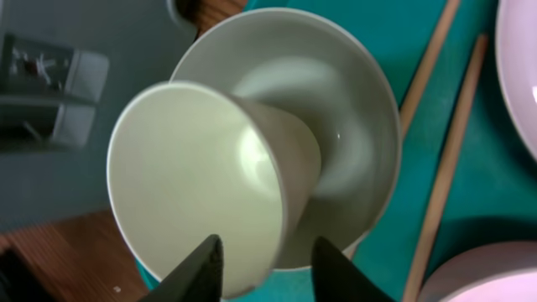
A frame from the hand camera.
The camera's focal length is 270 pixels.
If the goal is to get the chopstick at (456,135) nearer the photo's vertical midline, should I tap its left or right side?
right
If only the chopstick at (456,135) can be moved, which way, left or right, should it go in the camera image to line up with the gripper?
left
